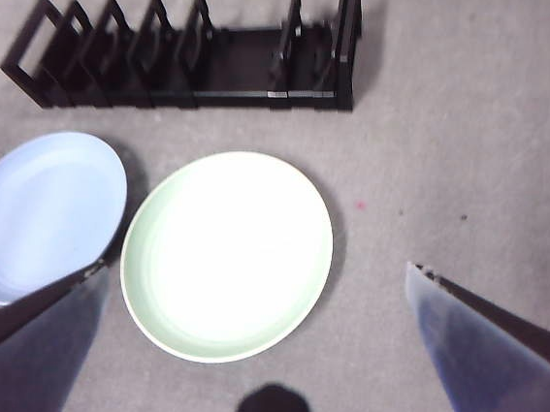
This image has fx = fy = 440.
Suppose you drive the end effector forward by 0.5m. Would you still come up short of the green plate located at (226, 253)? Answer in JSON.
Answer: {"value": false}
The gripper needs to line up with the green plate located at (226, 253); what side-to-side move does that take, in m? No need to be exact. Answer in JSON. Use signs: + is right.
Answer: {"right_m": -0.04}
